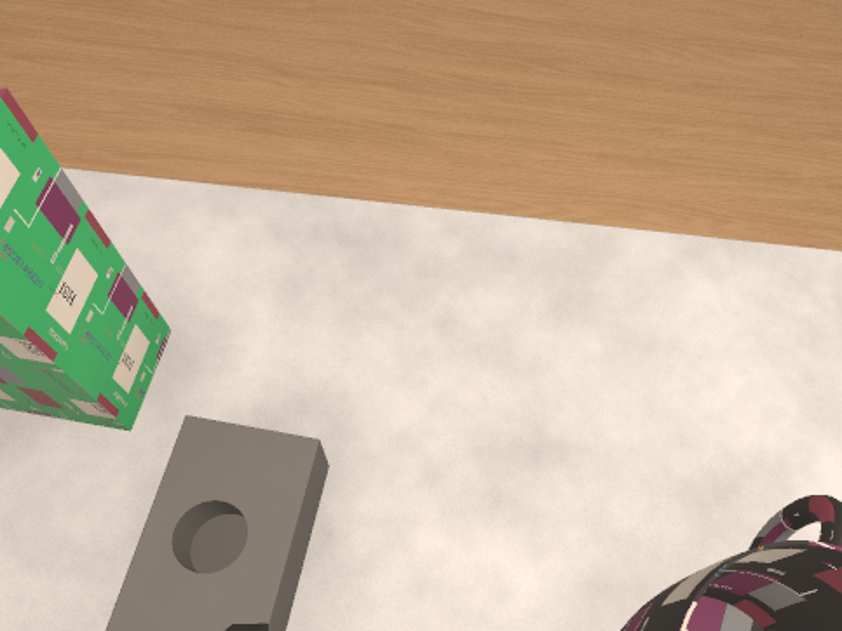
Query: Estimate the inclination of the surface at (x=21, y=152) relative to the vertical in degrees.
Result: around 0°
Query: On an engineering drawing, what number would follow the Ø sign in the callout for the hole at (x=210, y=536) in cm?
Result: around 2.7 centimetres
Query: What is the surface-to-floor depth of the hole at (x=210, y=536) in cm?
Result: around 2.3 centimetres
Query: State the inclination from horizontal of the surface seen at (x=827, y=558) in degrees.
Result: around 89°
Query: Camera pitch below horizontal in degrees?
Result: around 60°
